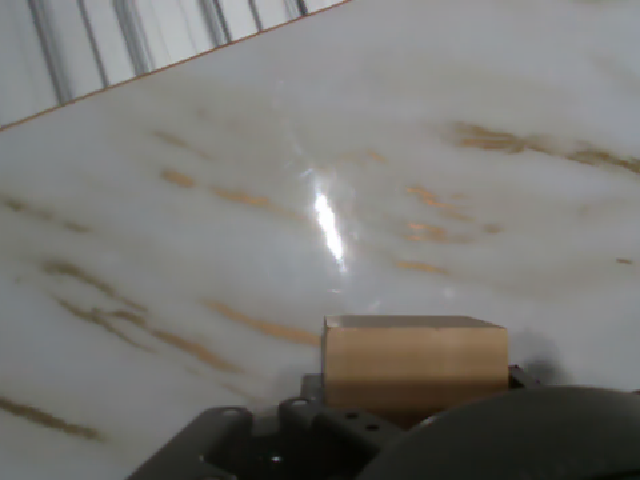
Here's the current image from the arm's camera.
Question: Is it more than 20cm from the camera to the spot at x=511, y=267? (yes/no)
Answer: Yes.

Question: Estimate the camera's range to the spot at x=622, y=132. Use a full sentence.
Answer: From where the picture was taken, the spot at x=622, y=132 is about 32.6cm away.

Question: Distance from the spot at x=538, y=176 to the spot at x=146, y=179? Use a full sentence.
Answer: In the real scene, the spot at x=146, y=179 and the spot at x=538, y=176 are separated by 21.0cm, point to point.

